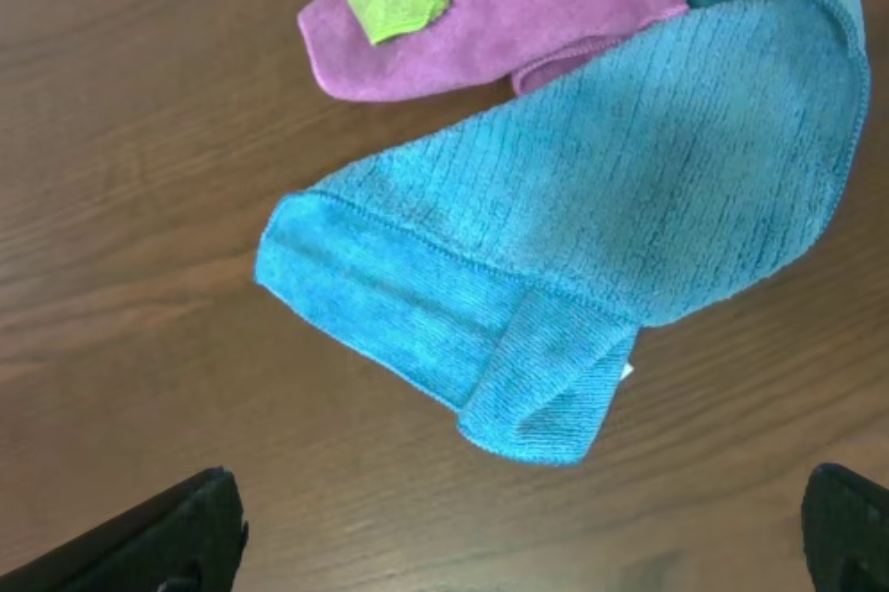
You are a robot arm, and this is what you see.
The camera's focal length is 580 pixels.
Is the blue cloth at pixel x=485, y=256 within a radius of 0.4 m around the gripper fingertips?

yep

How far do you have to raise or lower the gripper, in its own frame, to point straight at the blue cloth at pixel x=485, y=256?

The gripper should go 2.4 cm down.

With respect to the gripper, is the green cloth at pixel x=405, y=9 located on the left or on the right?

Left, I think.

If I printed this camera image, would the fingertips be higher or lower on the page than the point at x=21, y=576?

The fingertips are higher in the camera image.

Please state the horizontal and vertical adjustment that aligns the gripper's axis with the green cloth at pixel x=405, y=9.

It's 5.1 cm left and 8.2 cm up.

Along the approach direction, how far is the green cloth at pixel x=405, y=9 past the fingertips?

About 22.4 cm.

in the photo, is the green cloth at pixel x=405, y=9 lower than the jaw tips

Nope.

